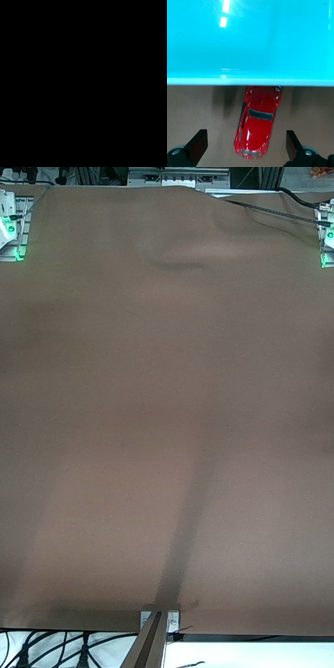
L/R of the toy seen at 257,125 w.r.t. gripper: right
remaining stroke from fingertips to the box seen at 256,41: 0.020 m
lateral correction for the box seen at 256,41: right by 0.010 m
